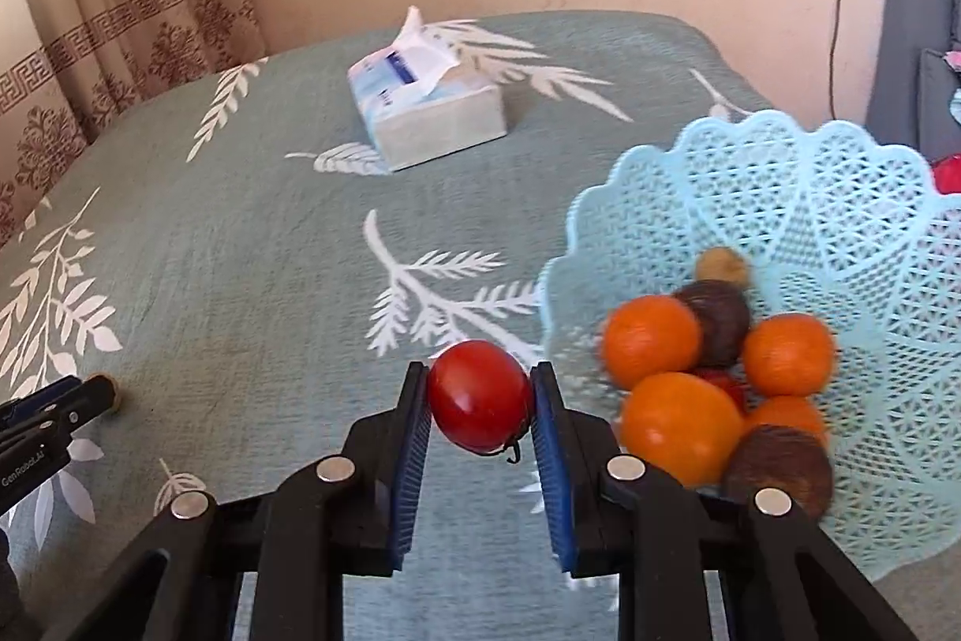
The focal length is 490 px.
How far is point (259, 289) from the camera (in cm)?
27.1
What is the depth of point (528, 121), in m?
0.351
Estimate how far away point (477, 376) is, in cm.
10.9
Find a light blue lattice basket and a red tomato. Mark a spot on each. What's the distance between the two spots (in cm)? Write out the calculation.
Light blue lattice basket: at (843, 226), depth ≈ 19.8 cm
Red tomato: at (479, 389), depth ≈ 10.8 cm
Offset across the image ≈ 19.4 cm
Depth offset = 19.8 - 10.8 = 9.0 cm
Distance = √(offset across the image² + depth offset²) = √(19.4² + 9.0²) = 21.4 cm
